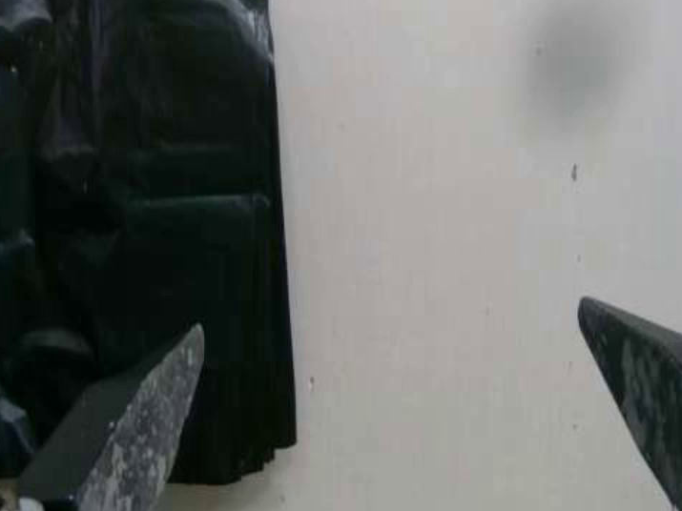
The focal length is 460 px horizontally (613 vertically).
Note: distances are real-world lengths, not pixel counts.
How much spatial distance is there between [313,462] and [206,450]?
99mm

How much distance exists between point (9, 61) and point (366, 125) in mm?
272

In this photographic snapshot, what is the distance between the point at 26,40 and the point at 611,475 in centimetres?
56.1

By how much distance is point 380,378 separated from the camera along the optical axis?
16.25 inches

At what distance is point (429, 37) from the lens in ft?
1.35

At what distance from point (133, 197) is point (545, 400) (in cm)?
37.3

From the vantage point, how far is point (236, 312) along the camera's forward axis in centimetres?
35.7

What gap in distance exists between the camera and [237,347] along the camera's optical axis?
0.36m

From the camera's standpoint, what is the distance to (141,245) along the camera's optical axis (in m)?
0.35

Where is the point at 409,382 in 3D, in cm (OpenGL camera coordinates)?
(6.2, -8.6, -41.4)

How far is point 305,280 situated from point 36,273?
0.21 metres

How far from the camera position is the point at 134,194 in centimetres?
35.1

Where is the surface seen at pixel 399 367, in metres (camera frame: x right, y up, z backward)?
(0.052, -0.076, -0.413)

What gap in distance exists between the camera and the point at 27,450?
0.35 meters

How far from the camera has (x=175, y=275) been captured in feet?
1.16

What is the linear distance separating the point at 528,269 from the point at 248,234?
24.9cm

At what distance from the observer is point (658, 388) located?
0.09m

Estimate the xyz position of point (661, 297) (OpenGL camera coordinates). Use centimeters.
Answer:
(29.9, -3.0, -42.0)
